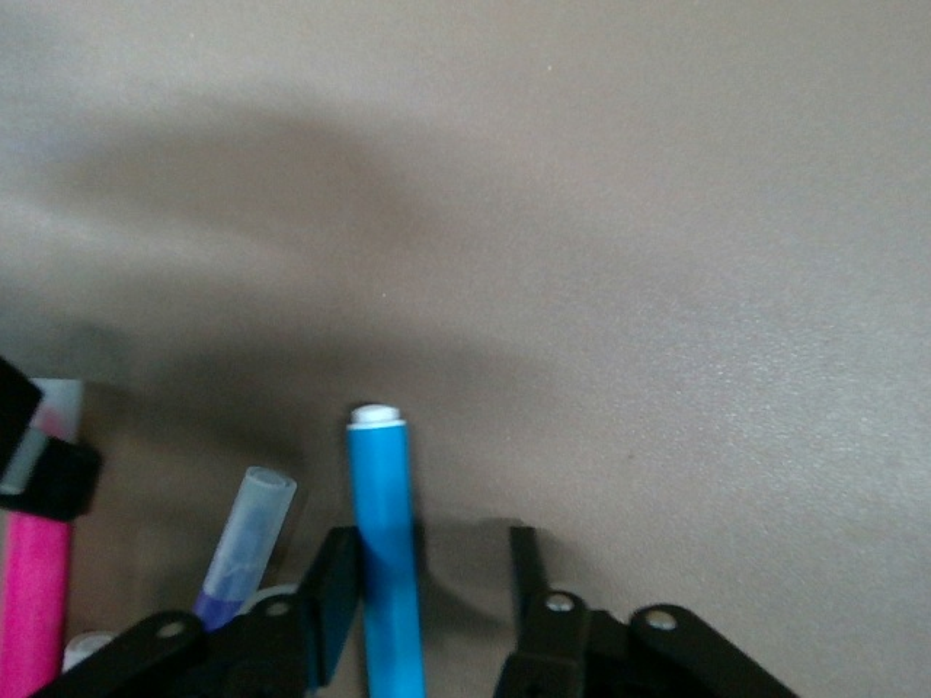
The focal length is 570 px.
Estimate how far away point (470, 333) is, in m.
0.164
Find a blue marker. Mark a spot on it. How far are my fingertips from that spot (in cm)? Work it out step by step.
Where the fingertips would meet: pixel (431, 556), depth ≈ 16.4 cm
Blue marker: pixel (386, 569), depth ≈ 14.8 cm
Forward = object depth − fingertip depth = 14.8 − 16.4 = -1.6 cm
Right of the fingertips ≈ -1.1 cm
Down from the fingertips ≈ -0.2 cm
Straight-line distance = √(forward² + right² + down²) = √((-1.6)² + (-1.1)² + (-0.2)²) = 2.0 cm
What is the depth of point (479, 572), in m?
0.159
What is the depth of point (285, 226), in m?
0.174
